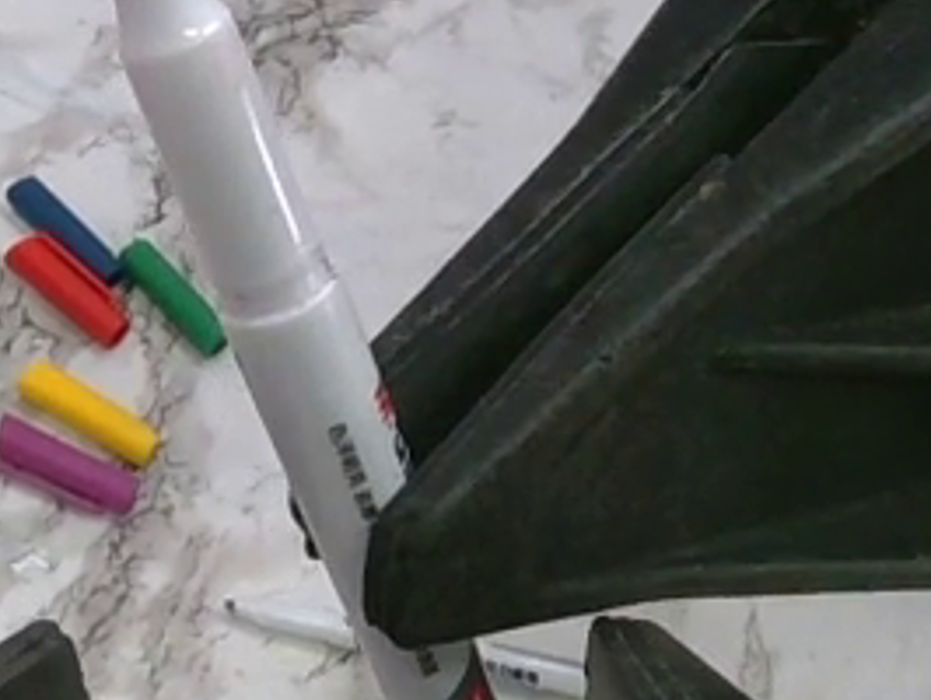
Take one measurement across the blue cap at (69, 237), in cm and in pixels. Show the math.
Actual size ≈ 4.4 cm
Opposite edges: (14, 182), (115, 283)
Size in pixels = √((115 − 14)² + (283 − 182)²) = 143 px
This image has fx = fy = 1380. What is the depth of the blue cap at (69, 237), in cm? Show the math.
Depth = focal length × actual size / size in pixels = 1380 × 4.4 / 143 = 42.5 cm
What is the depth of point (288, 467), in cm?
11.2
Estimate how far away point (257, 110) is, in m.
0.095
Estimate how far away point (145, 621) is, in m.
0.368
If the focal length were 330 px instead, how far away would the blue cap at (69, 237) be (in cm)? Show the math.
Depth = focal length × actual size / size in pixels = 330 × 4.4 / 143 = 10.2 cm
